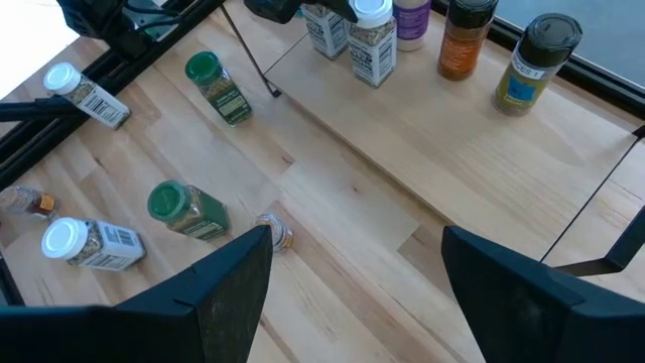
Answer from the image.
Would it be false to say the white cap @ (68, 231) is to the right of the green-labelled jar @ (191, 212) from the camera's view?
yes
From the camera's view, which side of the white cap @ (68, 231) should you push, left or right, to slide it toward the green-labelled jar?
left
